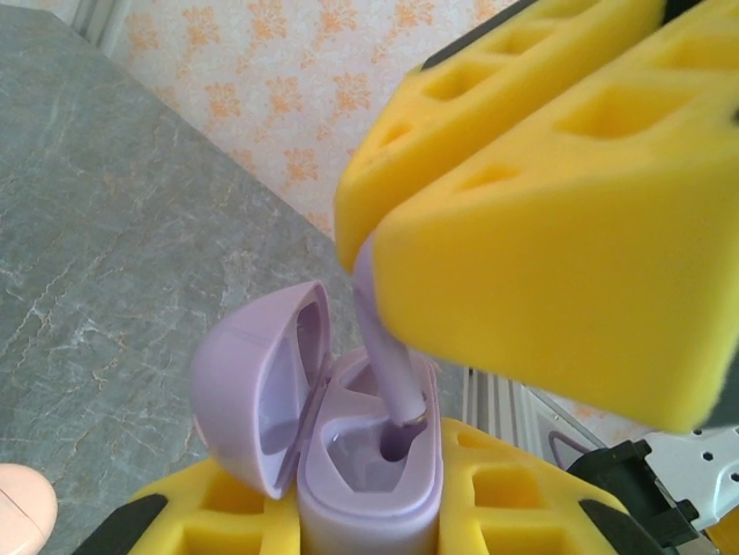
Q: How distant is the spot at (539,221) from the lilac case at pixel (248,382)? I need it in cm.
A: approx 3.9 centimetres
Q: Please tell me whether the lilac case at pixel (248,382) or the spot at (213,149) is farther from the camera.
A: The spot at (213,149), it's more distant.
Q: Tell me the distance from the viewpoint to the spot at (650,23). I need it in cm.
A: Depth: 6.9 centimetres.
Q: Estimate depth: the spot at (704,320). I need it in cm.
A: 4.0 centimetres, roughly.
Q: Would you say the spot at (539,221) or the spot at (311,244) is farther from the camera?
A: The spot at (311,244) is farther.
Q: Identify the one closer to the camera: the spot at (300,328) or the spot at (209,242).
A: The spot at (300,328) is nearer.
